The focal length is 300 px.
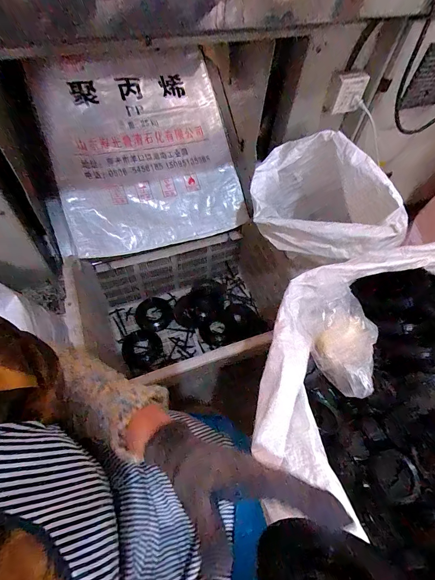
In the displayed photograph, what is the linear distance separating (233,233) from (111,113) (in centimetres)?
50.3

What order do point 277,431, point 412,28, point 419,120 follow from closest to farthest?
1. point 277,431
2. point 412,28
3. point 419,120

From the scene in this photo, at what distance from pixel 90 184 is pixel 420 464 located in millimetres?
982

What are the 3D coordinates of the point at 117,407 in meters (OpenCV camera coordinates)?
(-0.116, 0.137, 0.349)

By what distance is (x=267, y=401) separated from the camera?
445 millimetres

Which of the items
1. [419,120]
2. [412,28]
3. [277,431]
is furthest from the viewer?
[419,120]

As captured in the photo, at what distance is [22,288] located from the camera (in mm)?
901

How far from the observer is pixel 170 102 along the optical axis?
35.23 inches

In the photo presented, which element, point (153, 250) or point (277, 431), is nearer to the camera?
point (277, 431)

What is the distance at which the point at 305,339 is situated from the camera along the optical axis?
0.49 m

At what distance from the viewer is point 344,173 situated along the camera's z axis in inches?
29.15

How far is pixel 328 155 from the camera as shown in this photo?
0.81m

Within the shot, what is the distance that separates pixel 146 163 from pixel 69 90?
290mm

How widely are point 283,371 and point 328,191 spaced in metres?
0.71

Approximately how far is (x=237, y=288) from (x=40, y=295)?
649 mm

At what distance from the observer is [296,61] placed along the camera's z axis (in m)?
0.69

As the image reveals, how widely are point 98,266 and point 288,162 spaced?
61.1 centimetres

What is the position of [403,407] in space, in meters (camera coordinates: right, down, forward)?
(0.305, 0.192, 0.494)

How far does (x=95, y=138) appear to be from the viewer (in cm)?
89.6

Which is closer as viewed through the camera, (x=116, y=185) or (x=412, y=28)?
(x=412, y=28)

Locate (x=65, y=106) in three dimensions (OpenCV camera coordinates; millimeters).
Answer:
(-428, -517, 850)

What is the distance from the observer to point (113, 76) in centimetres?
80.2

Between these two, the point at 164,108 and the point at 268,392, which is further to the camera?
the point at 164,108
